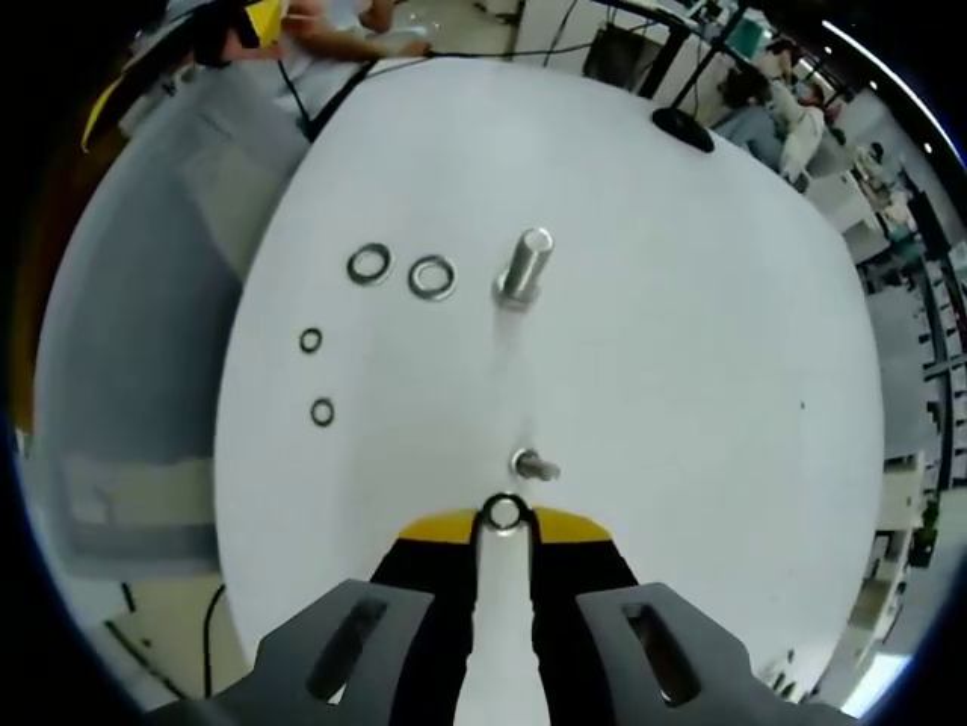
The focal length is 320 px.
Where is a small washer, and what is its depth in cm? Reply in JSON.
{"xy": [434, 260], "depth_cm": 22.1}
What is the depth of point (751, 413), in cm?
23.4
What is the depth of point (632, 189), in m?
0.267
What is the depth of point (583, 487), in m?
0.201
